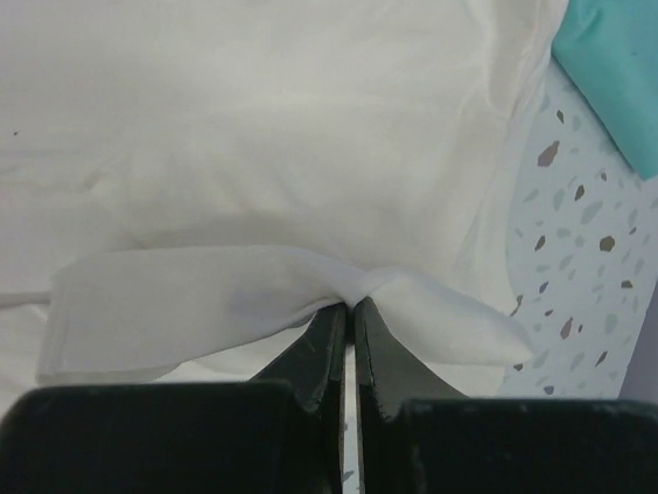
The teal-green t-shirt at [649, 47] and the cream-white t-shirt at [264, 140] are 247 mm apart.
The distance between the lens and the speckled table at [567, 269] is 364 mm.
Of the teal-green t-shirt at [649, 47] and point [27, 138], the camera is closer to point [27, 138].
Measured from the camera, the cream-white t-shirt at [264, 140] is 245 mm away.
